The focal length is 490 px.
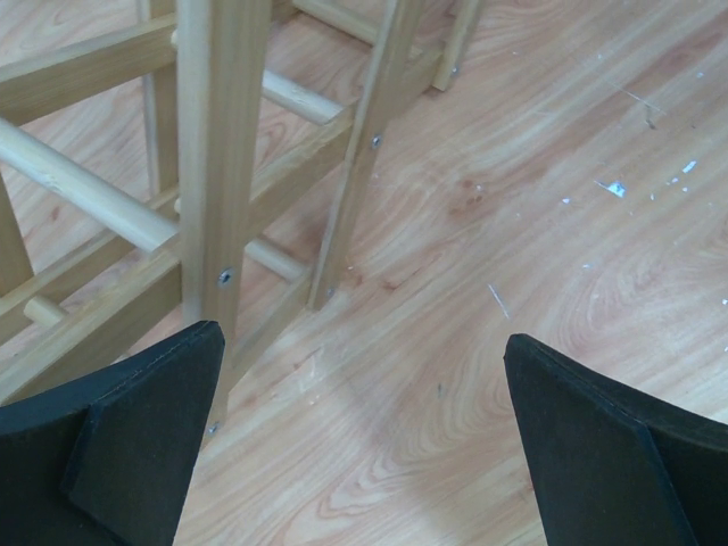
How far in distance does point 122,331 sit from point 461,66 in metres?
0.258

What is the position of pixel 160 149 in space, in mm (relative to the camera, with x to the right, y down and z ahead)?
(-116, -71, 281)

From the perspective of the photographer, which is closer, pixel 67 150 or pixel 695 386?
pixel 695 386

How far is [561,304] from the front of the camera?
0.938 feet

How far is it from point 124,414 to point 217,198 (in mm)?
60

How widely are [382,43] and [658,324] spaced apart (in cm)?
21.6

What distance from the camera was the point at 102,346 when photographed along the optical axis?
130mm

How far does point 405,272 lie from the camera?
30.2 cm

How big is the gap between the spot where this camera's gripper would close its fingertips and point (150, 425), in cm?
6.6

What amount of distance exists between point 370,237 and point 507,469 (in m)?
0.160

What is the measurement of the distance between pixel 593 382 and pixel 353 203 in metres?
0.167

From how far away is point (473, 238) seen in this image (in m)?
0.297

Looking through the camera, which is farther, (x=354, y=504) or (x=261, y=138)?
(x=261, y=138)

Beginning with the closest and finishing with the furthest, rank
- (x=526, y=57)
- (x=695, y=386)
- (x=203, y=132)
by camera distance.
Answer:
(x=203, y=132)
(x=695, y=386)
(x=526, y=57)

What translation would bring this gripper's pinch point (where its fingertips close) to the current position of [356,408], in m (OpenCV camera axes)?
(-0.004, 0.063, 0.151)

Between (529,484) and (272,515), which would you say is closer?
(529,484)

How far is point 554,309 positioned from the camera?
286 millimetres

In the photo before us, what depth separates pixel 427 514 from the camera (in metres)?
0.289

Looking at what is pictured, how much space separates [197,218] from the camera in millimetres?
130

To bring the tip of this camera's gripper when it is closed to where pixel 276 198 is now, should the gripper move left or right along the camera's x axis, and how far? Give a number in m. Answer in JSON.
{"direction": "left", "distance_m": 0.031}

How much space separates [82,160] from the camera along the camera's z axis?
0.343 meters

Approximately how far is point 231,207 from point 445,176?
0.192 meters

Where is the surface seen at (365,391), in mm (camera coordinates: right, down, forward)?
(1, 73, 300)

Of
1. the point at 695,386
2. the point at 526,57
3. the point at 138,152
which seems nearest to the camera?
the point at 695,386

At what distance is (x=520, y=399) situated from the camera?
5.26 inches

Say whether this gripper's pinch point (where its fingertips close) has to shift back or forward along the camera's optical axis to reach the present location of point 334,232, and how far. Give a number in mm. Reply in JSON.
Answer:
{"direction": "forward", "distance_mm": 109}

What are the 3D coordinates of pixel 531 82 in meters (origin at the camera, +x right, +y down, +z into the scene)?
(0.102, -0.116, 0.298)
